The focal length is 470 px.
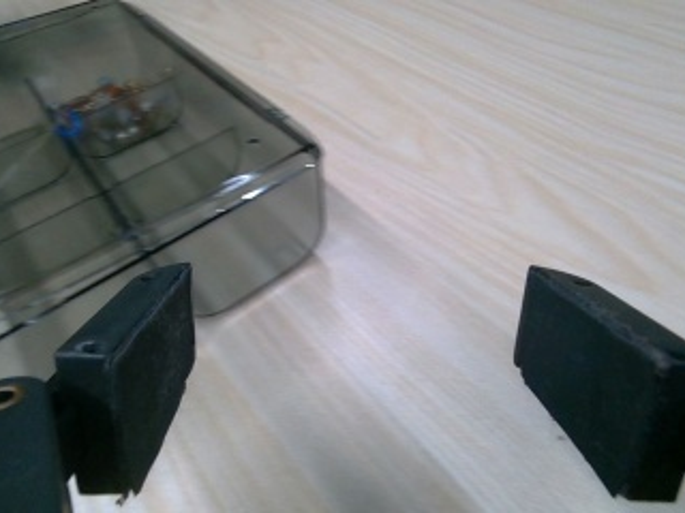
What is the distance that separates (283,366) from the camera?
154 mm

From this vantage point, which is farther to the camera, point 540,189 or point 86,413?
point 540,189

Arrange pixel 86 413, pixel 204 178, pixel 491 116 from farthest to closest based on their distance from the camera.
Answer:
pixel 491 116
pixel 204 178
pixel 86 413

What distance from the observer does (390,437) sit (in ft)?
0.454

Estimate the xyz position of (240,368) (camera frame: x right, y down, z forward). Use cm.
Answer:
(-3.4, 3.8, 15.3)

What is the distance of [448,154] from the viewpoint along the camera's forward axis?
0.219m

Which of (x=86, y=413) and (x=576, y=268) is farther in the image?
(x=576, y=268)

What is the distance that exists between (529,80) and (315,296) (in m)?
0.177

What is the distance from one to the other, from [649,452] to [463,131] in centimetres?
18.4

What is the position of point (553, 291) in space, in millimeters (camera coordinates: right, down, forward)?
(39, 7, 89)

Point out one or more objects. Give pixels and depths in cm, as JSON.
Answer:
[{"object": "box", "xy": [69, 180], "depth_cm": 21.8}]

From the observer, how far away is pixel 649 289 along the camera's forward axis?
0.553ft

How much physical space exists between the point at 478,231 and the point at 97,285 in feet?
0.454

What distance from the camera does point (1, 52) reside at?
210 mm

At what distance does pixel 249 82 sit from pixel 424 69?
0.333ft

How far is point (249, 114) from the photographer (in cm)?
16.6

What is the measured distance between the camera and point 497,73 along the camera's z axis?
0.262 m

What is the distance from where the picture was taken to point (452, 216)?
0.638 feet
